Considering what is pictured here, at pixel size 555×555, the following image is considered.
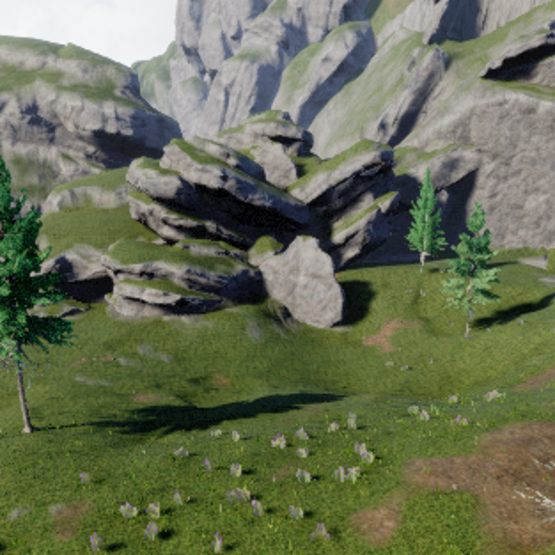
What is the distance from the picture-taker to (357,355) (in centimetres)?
5103

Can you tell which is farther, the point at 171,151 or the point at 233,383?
the point at 171,151

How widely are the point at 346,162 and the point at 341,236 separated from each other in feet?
25.7

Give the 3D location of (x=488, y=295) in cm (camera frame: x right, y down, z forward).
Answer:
(1663, 176, 4912)

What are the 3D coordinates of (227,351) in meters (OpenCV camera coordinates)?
(-4.29, 6.31, 46.82)

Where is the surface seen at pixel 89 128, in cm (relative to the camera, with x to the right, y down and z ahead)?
(-2450, -1898, 7315)

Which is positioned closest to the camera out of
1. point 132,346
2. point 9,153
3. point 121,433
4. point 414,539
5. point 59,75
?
point 414,539

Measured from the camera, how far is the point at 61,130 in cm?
7456

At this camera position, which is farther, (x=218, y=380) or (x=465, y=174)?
(x=465, y=174)

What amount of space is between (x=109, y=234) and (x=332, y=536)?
1838 inches

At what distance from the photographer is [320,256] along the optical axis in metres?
56.9

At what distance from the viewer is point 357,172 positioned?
64.4 metres

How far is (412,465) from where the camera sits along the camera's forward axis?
2235 cm

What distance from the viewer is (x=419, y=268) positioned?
64.2 m

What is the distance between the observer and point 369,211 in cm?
6470

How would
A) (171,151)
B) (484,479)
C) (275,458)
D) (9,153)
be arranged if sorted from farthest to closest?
(9,153) → (171,151) → (275,458) → (484,479)

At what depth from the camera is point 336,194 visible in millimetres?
64621

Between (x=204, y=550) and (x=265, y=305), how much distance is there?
3943cm

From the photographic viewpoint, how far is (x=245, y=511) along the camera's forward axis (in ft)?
66.1

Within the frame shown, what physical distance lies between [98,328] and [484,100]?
5205cm

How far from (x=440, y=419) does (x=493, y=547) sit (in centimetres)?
1060

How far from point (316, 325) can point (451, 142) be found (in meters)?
32.8

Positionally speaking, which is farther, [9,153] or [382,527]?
[9,153]
